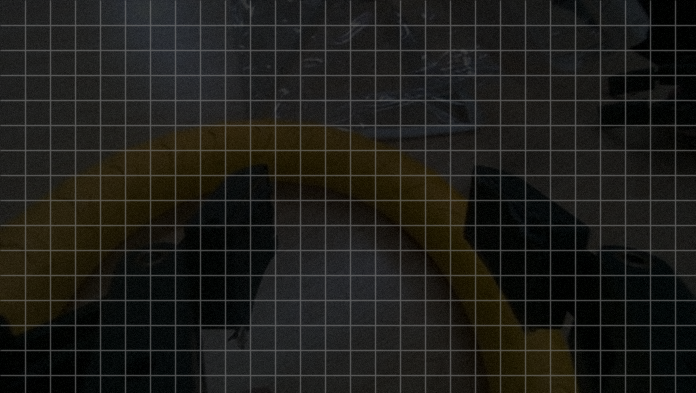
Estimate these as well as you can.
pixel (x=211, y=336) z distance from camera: 18.1 centimeters
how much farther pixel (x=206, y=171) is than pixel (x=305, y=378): 4.1 centimeters
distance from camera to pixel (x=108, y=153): 23.4 centimeters
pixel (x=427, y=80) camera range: 35.7 centimeters
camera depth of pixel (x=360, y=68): 34.8 centimeters
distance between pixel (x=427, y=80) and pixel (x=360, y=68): 6.9 centimeters
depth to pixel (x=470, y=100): 35.0 centimeters
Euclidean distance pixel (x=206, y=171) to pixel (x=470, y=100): 25.8 centimeters
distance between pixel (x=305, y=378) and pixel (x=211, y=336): 5.3 centimeters
